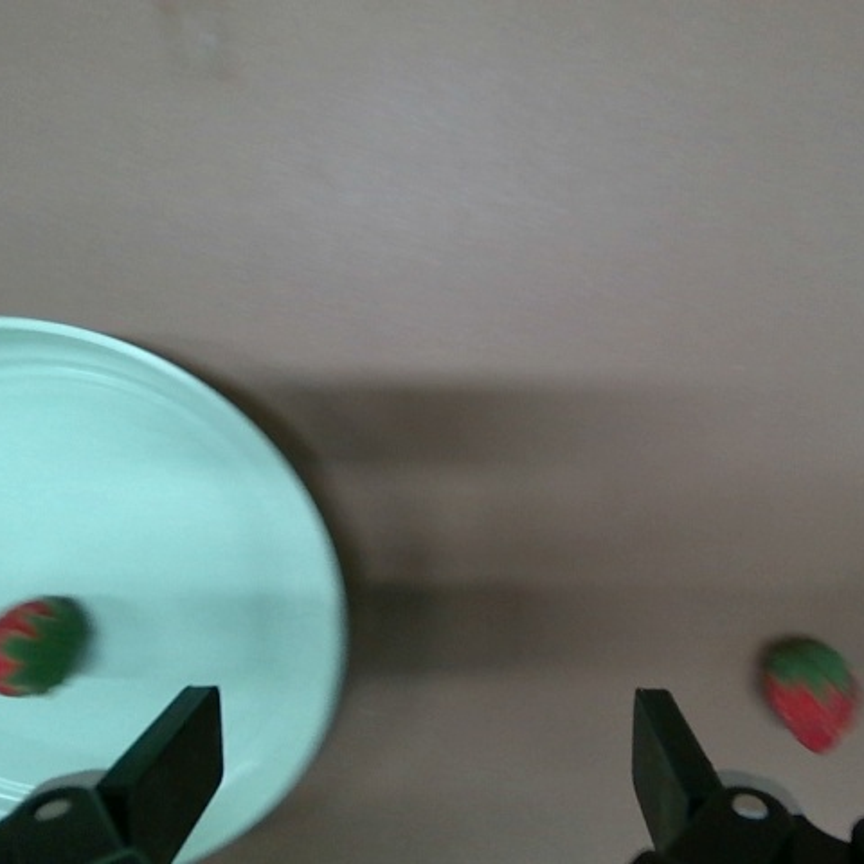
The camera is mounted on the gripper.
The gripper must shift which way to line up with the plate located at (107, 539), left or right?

left

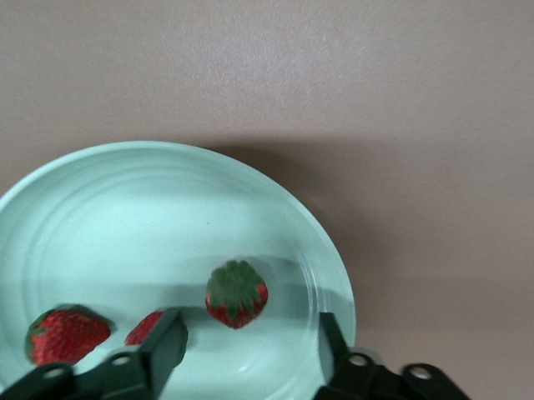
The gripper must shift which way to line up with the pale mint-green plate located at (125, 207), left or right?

left

